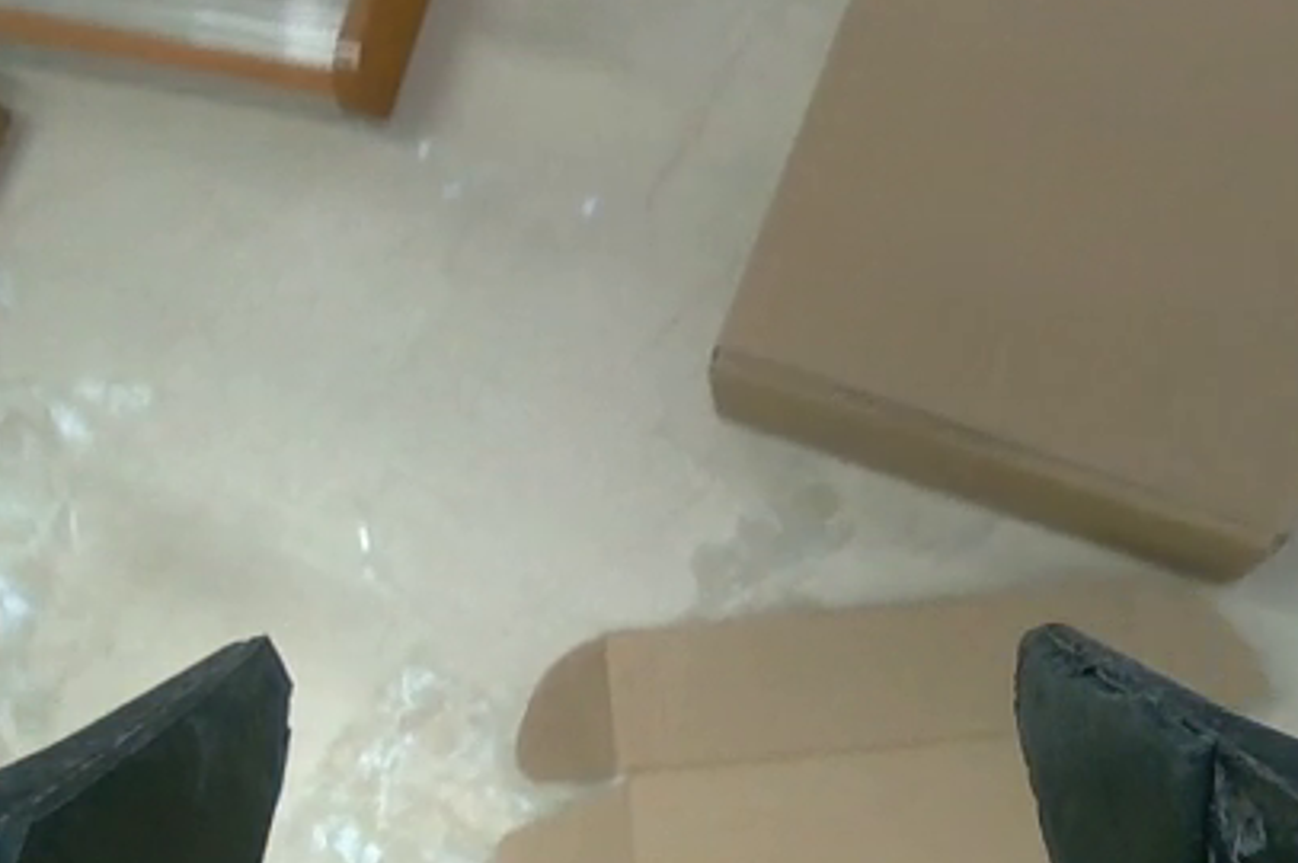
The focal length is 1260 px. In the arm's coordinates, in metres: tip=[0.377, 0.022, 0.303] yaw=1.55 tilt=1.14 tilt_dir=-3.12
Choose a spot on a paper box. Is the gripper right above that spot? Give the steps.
Paper box: pixel (1059, 273)
Spot straight below the gripper: (737, 767)
Error right in the image ≈ 0.107 m
Error up in the image ≈ 0.149 m
Image right, in the arm's axes = (cos(yaw), sin(yaw)) = (cos(1.55), sin(1.55)) = (0.021, 1.000)
Image up, in the arm's axes = (-sin(yaw), cos(yaw)) = (-1.000, 0.021)
Move = error right · image right + error up · image up = 0.107 · (0.021, 1.000) + 0.149 · (-1.000, 0.021) = (-0.147, 0.110) m
Goal = tip + move = (0.377, 0.022) + (-0.147, 0.110) = (0.230, 0.132) m
Distance to move = √((-0.147)² + 0.110²) = 0.184 m
Lined up (within 0.02 m)? 0.184 ≥ 0.02, so no
